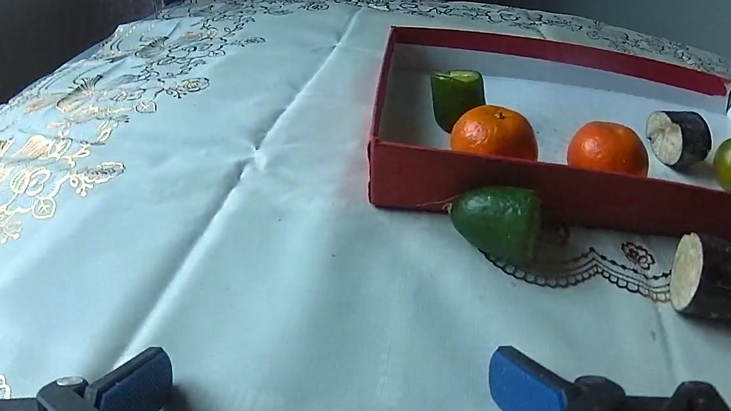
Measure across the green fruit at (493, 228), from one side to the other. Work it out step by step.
Physical size ≈ 2.9 cm
Edge pixels: (489, 255), (500, 186)
Apparent size = sqrt((500 - 489)^2 + (255 - 186)^2) = 70 px
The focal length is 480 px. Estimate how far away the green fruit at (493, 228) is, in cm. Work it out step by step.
Distance = focal length * physical size / apparent size = 480 * 2.9 / 70 = 19.9 cm
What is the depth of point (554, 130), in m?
0.277
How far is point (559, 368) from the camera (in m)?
0.150
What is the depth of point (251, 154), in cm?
26.2
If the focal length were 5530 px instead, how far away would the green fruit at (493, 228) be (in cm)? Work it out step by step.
Distance = focal length * physical size / apparent size = 5530 * 2.9 / 70 = 229.1 cm
